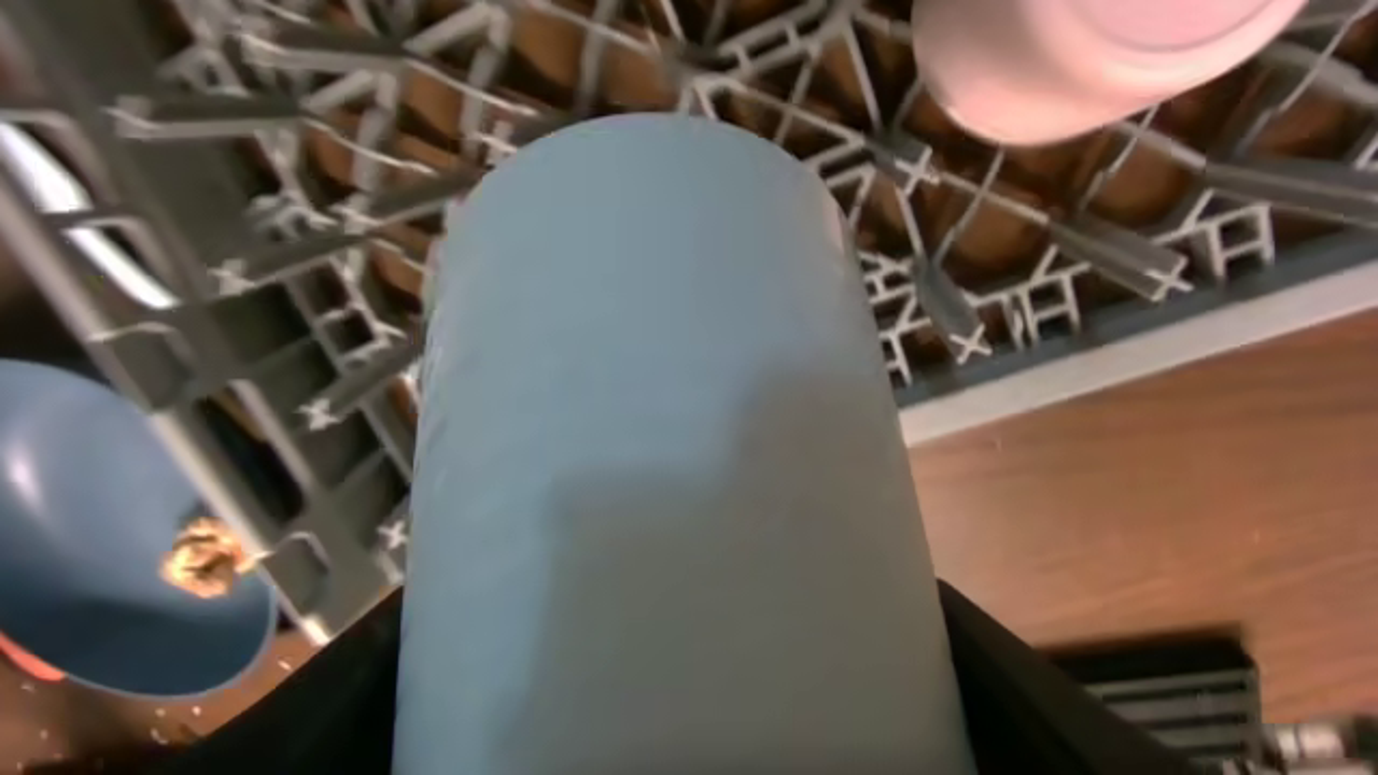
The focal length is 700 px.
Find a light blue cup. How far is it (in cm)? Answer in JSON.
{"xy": [670, 410], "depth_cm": 7.5}
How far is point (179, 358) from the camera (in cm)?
25.9
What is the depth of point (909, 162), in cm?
25.3
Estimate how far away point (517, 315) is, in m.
0.084
